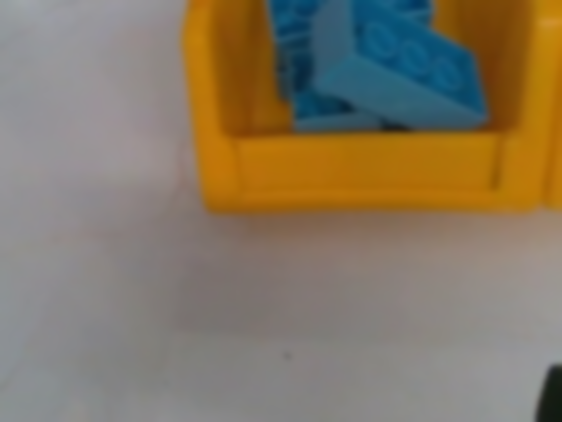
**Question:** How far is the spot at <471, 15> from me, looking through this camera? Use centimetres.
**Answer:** Somewhere near 25.2 centimeters.

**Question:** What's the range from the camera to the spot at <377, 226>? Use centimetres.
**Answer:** Close to 23.4 centimeters.

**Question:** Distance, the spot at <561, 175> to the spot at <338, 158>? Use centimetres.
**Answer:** My estimate is 7.3 centimeters.

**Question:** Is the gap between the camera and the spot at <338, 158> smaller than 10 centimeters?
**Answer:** no

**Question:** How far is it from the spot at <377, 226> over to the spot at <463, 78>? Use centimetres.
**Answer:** I get 6.5 centimeters.

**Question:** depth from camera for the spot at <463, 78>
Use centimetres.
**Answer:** About 21.2 centimeters from the camera.

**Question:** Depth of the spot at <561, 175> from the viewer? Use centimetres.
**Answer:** Around 19.3 centimeters.

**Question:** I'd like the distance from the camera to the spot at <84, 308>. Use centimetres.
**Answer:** Depth: 22.8 centimeters.

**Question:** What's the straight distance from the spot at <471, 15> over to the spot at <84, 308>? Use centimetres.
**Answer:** I'd say 20.8 centimeters.

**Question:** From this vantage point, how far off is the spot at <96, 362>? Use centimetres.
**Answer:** About 21.8 centimeters from the camera.

